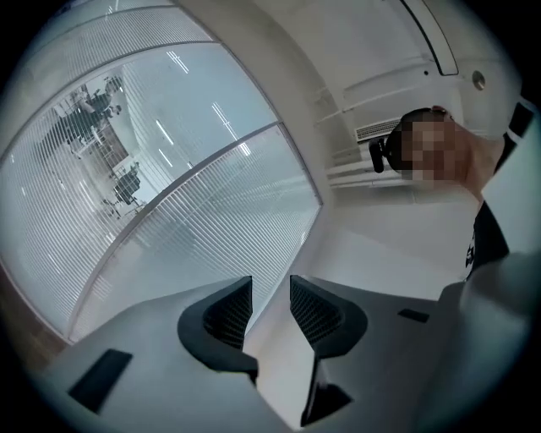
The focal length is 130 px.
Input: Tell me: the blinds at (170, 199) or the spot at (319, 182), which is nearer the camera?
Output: the blinds at (170, 199)
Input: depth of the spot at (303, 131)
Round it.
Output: roughly 1.2 m
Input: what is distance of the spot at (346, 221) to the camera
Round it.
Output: roughly 1.4 m
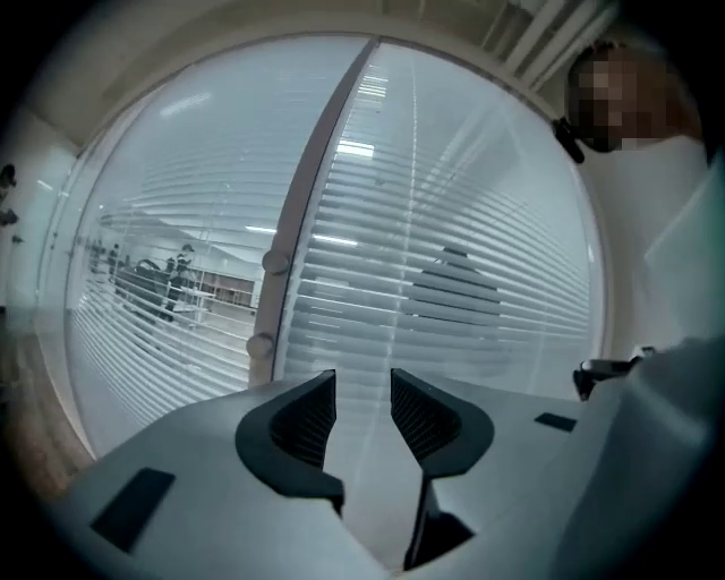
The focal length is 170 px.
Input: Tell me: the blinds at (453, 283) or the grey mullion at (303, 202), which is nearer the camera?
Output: the grey mullion
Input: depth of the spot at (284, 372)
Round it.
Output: roughly 0.2 m
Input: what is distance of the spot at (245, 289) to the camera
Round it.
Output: roughly 0.2 m
